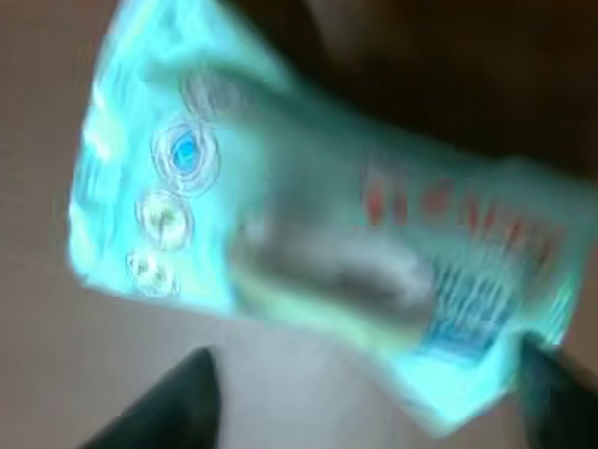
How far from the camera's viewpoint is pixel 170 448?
0.06 m

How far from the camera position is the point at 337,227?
0.10 meters

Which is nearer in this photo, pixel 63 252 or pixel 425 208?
pixel 425 208

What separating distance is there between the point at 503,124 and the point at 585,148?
2.1 centimetres

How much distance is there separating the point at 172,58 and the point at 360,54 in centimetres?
4.2

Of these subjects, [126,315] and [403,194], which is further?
[126,315]

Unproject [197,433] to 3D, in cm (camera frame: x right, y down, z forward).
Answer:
(-1.3, 2.7, 6.6)

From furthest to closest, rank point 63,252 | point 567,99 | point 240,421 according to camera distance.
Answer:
point 63,252
point 567,99
point 240,421

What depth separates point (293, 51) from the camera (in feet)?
0.38

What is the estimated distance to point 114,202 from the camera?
0.11m

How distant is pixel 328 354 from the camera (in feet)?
0.49

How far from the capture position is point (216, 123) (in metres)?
0.10

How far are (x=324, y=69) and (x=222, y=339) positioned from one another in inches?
3.44

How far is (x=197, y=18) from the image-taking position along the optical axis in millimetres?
102

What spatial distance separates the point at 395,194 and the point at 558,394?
0.05m

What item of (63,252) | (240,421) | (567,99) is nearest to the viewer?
(240,421)

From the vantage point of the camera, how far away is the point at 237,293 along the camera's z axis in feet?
0.36

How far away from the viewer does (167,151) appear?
10.5 centimetres

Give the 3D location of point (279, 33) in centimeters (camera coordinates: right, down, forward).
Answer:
(-0.4, -4.5, 11.4)

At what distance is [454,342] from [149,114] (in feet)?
0.27

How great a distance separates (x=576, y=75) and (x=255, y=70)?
2.90 inches

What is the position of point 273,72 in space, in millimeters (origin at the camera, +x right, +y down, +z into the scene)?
(-5, -33, 104)
